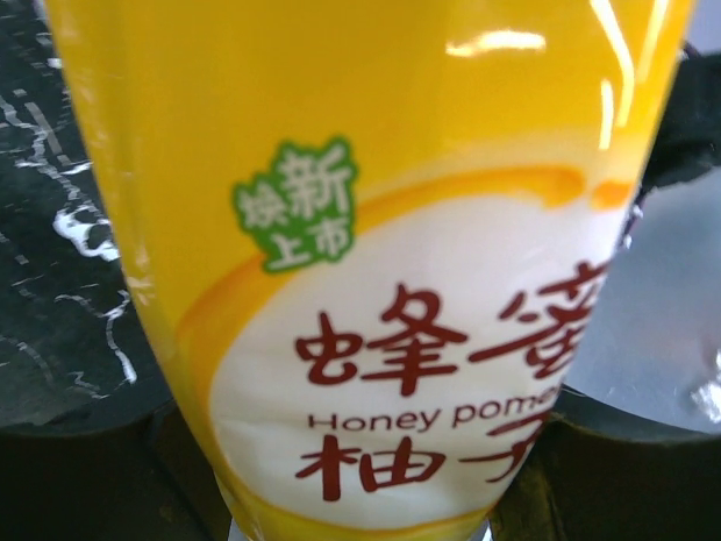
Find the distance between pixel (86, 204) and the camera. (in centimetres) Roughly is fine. The depth is 25 centimetres.
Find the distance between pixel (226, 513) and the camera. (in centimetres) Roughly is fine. The depth is 11 centimetres.
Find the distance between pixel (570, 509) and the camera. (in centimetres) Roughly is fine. The depth is 6 centimetres.
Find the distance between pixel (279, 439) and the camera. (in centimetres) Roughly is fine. The depth is 6 centimetres.
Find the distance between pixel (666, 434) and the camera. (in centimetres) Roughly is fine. The depth is 6 centimetres.
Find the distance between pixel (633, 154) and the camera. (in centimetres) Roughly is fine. The depth is 5 centimetres.
